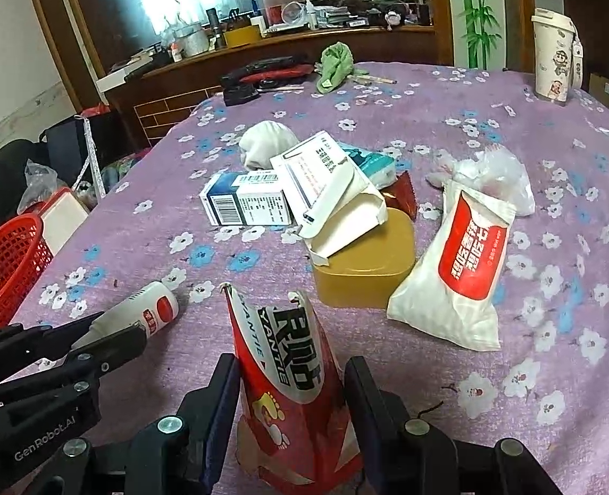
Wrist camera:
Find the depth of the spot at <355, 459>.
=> 11 centimetres, roughly.
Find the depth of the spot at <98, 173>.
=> 90 centimetres, roughly.
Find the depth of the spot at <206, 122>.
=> 52 centimetres, roughly.
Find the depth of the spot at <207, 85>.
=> 93 centimetres, roughly.
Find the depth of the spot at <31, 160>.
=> 87 centimetres, roughly.
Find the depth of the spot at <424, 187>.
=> 28 centimetres, roughly.
